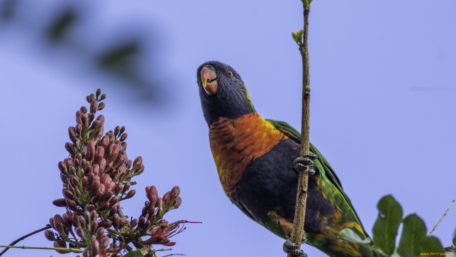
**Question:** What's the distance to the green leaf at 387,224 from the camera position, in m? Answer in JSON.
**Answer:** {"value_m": 0.355}

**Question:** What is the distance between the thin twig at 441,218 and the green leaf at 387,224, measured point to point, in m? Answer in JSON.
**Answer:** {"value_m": 0.088}

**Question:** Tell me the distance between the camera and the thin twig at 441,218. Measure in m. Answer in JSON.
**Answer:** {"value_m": 0.414}

